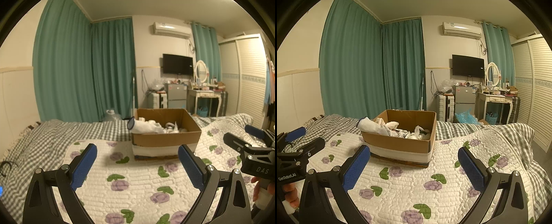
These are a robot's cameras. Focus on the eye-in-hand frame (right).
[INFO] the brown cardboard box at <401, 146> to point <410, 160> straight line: 58 millimeters
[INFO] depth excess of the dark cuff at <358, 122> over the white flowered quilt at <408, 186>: 46 millimeters
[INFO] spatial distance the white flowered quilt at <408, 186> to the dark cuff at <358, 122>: 229 millimeters
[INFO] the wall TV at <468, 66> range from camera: 1759 millimeters
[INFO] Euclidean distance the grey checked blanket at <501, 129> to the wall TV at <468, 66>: 1950 millimeters
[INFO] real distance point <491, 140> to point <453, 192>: 218 millimeters
